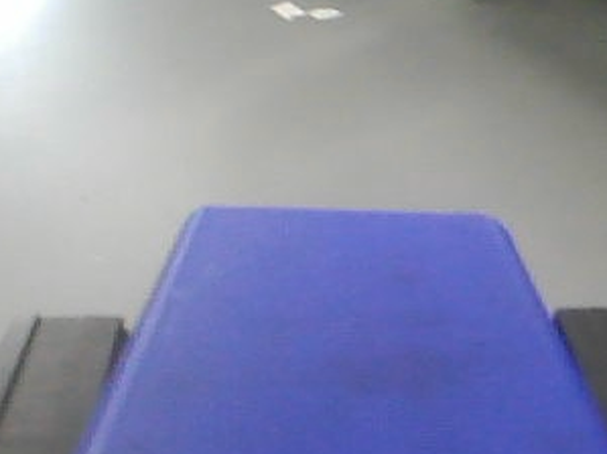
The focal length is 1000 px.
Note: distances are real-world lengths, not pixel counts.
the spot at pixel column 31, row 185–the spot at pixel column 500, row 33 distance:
100.0 cm.
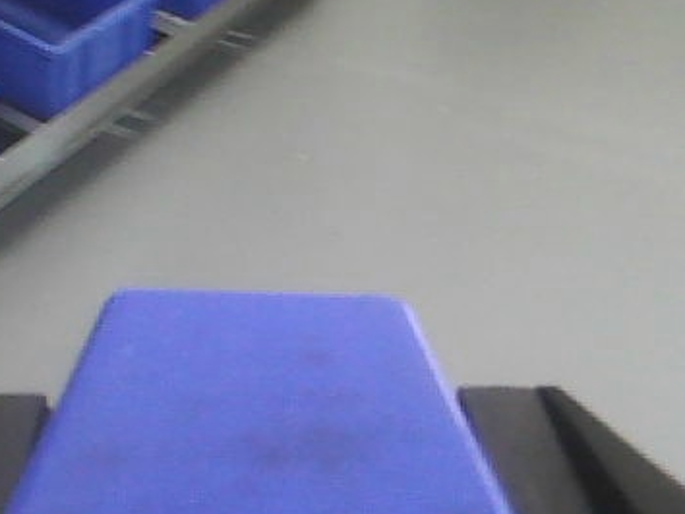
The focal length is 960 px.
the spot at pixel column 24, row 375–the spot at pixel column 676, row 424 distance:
96.9 cm.
